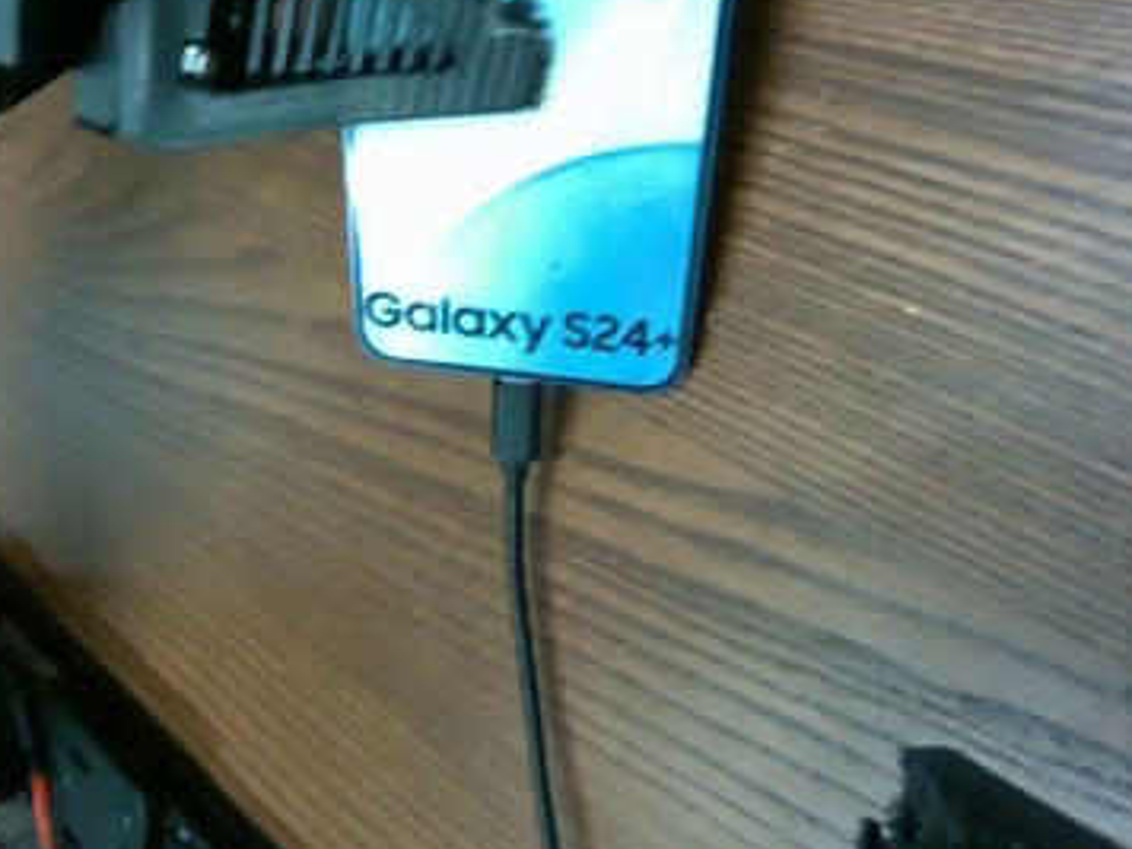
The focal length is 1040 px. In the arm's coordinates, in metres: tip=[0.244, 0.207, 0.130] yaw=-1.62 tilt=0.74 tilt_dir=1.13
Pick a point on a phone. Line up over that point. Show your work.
Phone: pixel (532, 214)
Going straight down, the gripper lands at: (929, 504)
Gap right in the picture ≈ -0.074 m
Gap up in the picture ≈ 0.056 m
Picture right, in the arm's axes = (cos(yaw), sin(yaw)) = (cos(-1.62), sin(-1.62)) = (-0.049, -0.999)
Picture up, in the arm's axes = (-sin(yaw), cos(yaw)) = (0.999, -0.049)
Move = gap right × picture right + gap up × picture up = -0.074 × (-0.049, -0.999) + 0.056 × (0.999, -0.049) = (0.060, 0.071) m
Target = tip + move = (0.244, 0.207) + (0.060, 0.071) = (0.304, 0.278) m
Length of the move = √(0.060² + 0.071²) = 0.093 m
Already lined up (within 0.02 m)? 0.093 ≥ 0.02, so no
